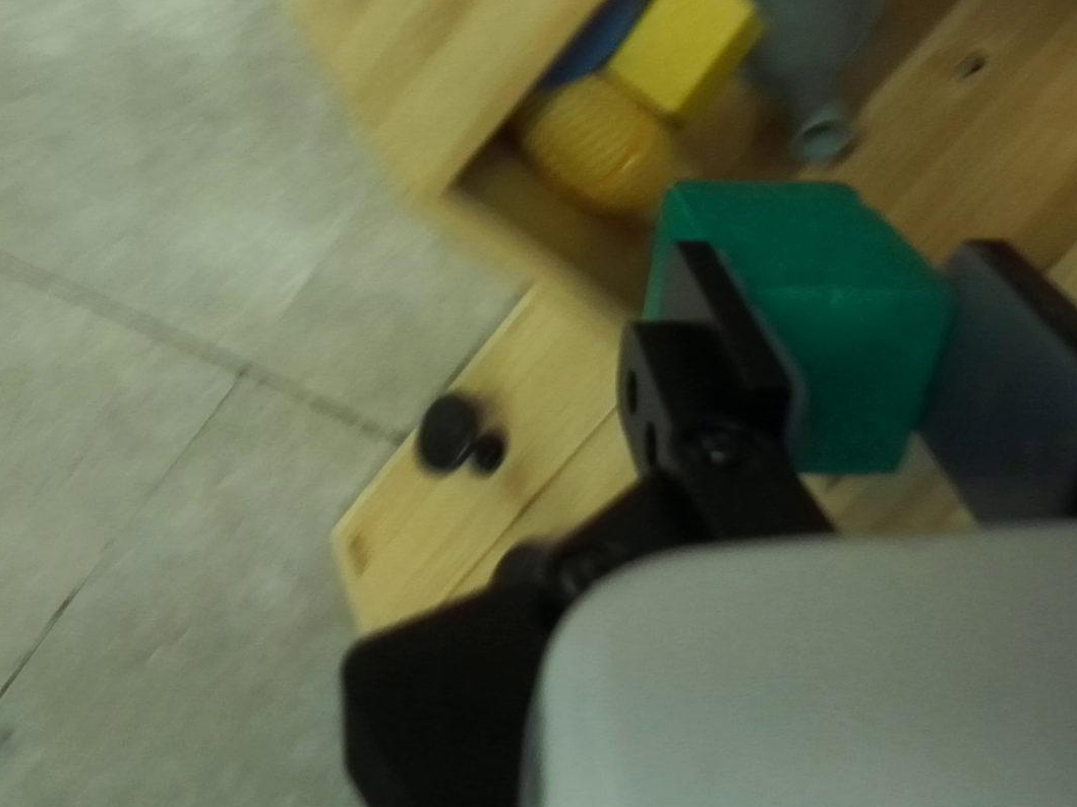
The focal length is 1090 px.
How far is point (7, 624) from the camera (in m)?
0.435
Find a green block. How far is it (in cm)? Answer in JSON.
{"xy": [840, 285], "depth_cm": 15.0}
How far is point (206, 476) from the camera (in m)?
0.424
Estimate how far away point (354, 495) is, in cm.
45.3
